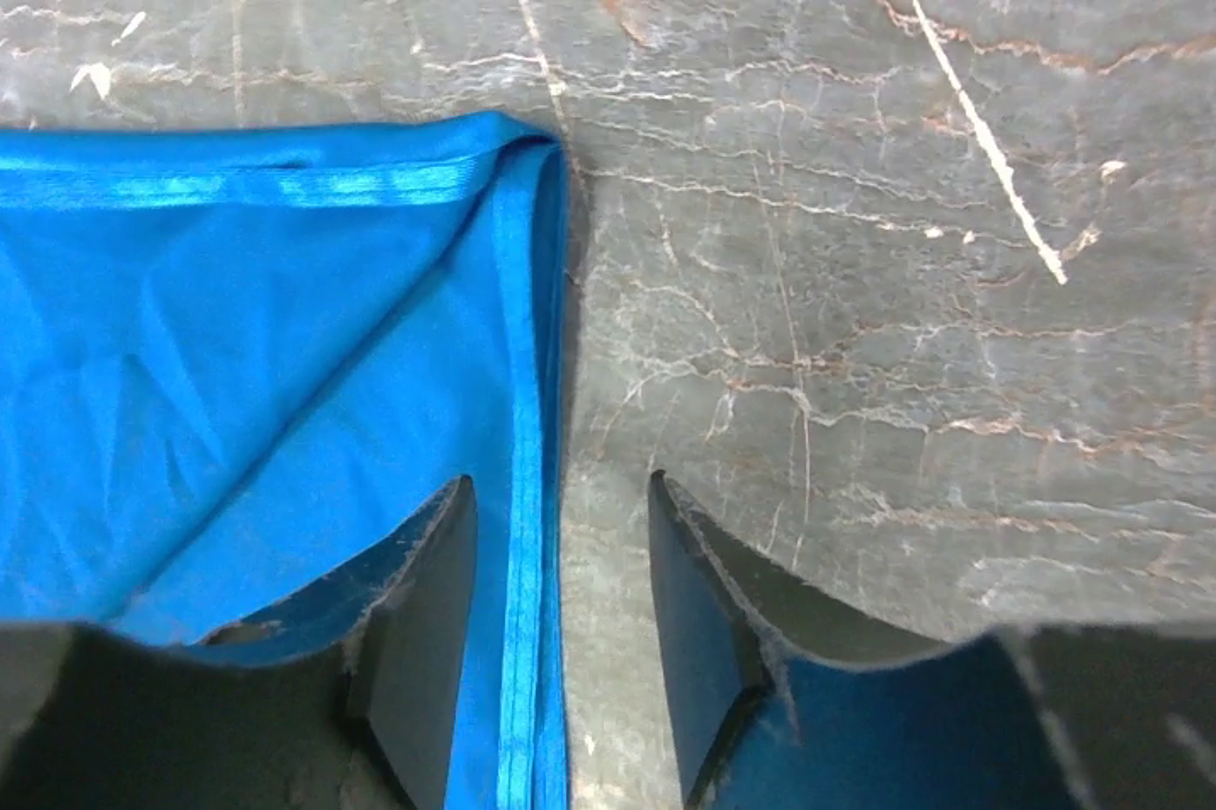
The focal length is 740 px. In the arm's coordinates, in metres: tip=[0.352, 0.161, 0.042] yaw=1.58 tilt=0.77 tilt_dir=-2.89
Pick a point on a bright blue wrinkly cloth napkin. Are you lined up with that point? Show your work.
Bright blue wrinkly cloth napkin: pixel (204, 332)
Going straight down, the gripper lands at: (593, 460)
Gap right in the picture ≈ -0.108 m
Gap up in the picture ≈ 0.030 m
Picture right, in the arm's axes = (cos(yaw), sin(yaw)) = (cos(1.58), sin(1.58)) = (-0.009, 1.000)
Picture up, in the arm's axes = (-sin(yaw), cos(yaw)) = (-1.000, -0.009)
Move = gap right · picture right + gap up · picture up = -0.108 · (-0.009, 1.000) + 0.030 · (-1.000, -0.009) = (-0.029, -0.108) m
New position = tip + move = (0.352, 0.161) + (-0.029, -0.108) = (0.323, 0.053) m
Length of the move = √((-0.029)² + (-0.108)²) = 0.112 m
Lined up (within 0.02 m)? 0.112 ≥ 0.02, so no
